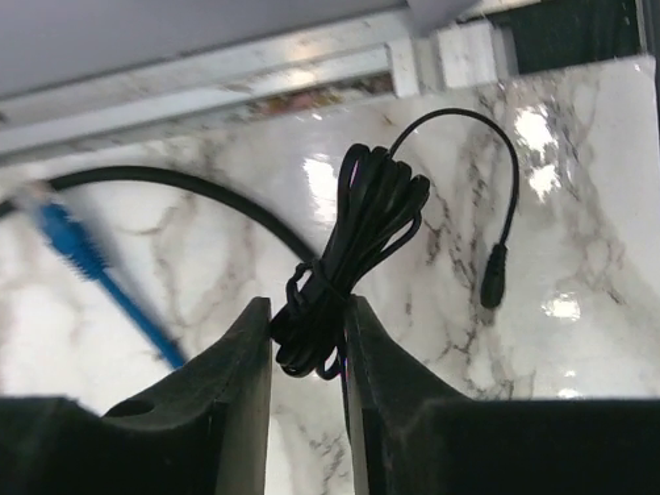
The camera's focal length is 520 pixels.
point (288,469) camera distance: 216 mm.
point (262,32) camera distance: 219 mm.
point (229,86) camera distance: 207 mm.
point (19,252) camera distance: 219 mm.
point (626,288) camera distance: 185 mm.
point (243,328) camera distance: 118 mm.
